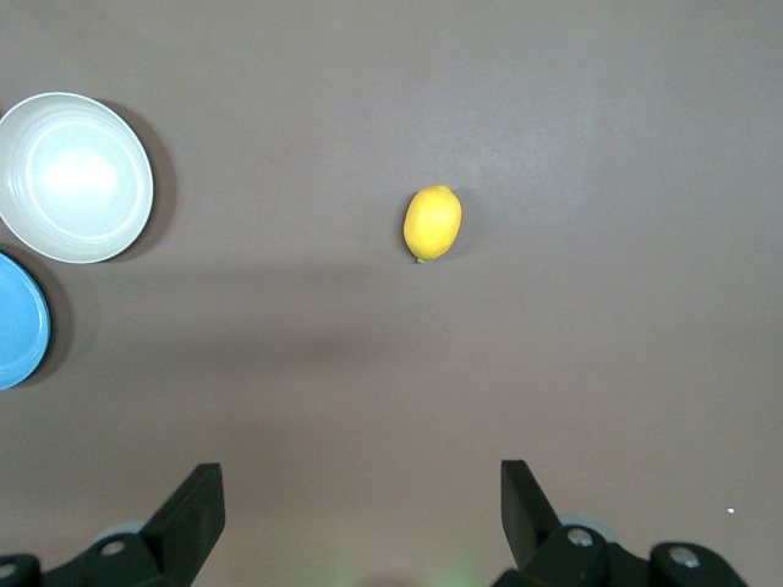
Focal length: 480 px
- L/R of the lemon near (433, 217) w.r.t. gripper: Right.
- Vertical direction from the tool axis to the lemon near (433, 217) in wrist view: Up.
